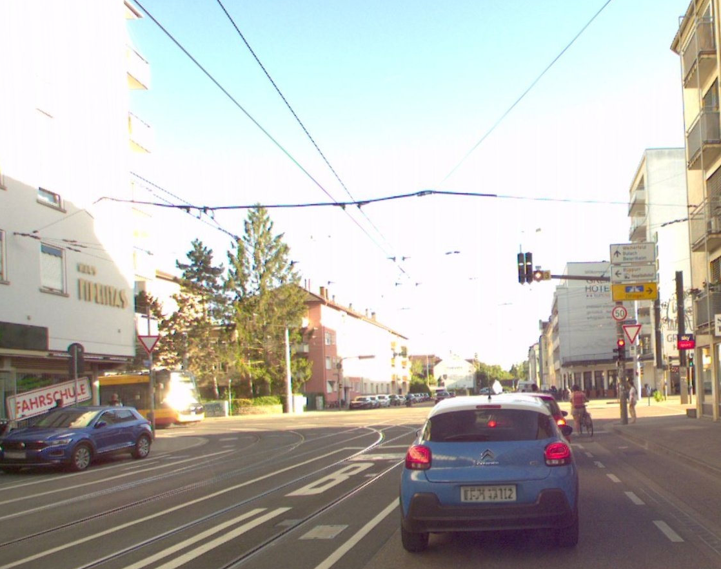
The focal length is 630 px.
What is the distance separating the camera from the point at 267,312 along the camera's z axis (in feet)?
226

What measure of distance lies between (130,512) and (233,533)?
9.12 ft

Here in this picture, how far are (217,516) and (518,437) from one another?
4627mm

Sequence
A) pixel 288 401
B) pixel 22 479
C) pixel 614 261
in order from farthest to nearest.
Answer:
1. pixel 288 401
2. pixel 614 261
3. pixel 22 479

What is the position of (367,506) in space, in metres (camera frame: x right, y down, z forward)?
(0.11, 2.92, 8.41)

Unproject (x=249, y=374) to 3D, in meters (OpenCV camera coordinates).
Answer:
(-9.88, 8.90, 66.22)

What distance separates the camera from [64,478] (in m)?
16.0

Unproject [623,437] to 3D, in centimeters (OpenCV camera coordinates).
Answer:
(761, 432, 1675)

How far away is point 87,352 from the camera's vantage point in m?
25.2

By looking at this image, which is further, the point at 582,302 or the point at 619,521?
the point at 582,302

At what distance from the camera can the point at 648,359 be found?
57.4 metres

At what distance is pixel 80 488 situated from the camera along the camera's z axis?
43.5 feet

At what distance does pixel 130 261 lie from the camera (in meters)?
28.2

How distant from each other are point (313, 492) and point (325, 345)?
64594mm

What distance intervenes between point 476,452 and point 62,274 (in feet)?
71.4

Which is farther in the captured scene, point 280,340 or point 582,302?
point 280,340

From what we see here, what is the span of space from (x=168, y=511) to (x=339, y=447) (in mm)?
9097

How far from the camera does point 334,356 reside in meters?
77.6

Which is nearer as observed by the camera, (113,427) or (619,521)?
(619,521)

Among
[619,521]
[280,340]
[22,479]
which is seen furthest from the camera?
[280,340]

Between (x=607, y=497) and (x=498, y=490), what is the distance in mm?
3376

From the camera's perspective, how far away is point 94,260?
26201mm

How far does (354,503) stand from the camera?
8.75 metres
